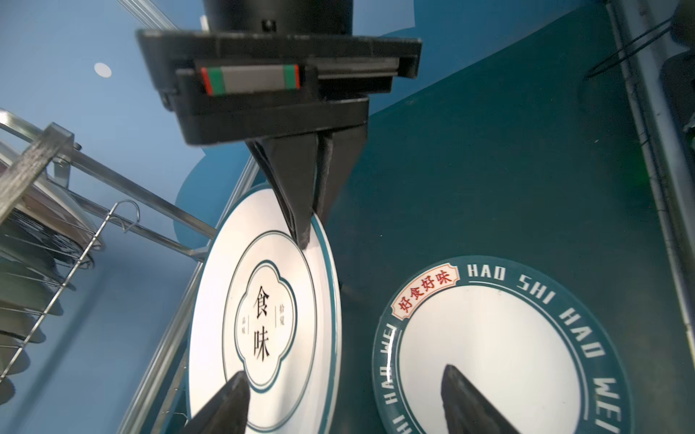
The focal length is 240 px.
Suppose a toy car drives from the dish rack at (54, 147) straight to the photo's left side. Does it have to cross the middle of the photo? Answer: No.
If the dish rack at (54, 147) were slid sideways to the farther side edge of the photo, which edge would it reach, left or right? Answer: Right.
